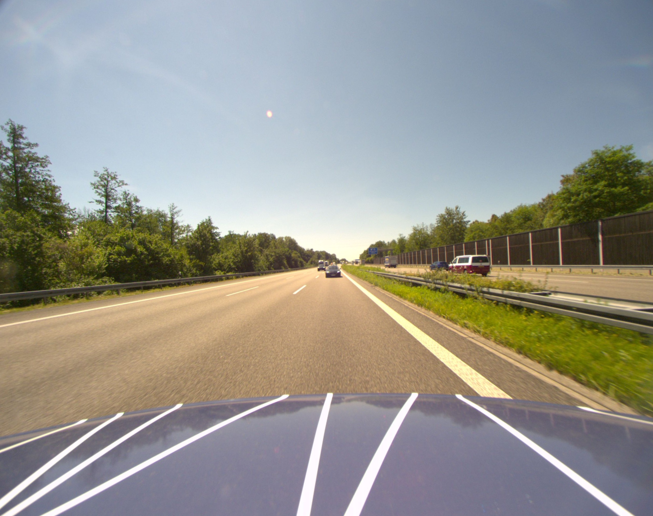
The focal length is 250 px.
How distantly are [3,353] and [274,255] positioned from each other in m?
63.6

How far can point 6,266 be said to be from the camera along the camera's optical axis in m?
13.2

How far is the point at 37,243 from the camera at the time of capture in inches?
588

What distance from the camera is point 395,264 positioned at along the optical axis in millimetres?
71436

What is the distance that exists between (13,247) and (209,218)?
55.0 meters

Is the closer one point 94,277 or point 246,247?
point 94,277

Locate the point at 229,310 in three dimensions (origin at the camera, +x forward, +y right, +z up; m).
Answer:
(9.81, -3.81, -2.07)

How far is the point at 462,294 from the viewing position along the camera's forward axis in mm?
8047

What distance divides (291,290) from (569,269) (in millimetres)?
28960

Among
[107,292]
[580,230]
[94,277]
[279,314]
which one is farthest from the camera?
[580,230]

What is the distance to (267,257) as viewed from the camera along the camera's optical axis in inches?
2559

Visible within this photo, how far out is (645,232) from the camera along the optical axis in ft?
63.5

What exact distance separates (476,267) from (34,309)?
27697 millimetres

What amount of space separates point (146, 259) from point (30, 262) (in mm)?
7815

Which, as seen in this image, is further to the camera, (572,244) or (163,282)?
(572,244)

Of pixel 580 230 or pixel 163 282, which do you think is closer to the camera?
pixel 163 282

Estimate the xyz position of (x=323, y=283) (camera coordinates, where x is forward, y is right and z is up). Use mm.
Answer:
(21879, -277, -2270)

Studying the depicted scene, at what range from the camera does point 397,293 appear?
11760 mm

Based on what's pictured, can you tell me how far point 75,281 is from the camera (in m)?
16.6

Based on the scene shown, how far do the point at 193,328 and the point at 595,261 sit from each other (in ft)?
109

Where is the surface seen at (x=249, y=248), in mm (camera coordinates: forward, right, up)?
(46009, -13966, 1690)

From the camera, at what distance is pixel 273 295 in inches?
553

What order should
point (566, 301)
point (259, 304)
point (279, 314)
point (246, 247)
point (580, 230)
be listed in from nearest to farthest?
1. point (566, 301)
2. point (279, 314)
3. point (259, 304)
4. point (580, 230)
5. point (246, 247)
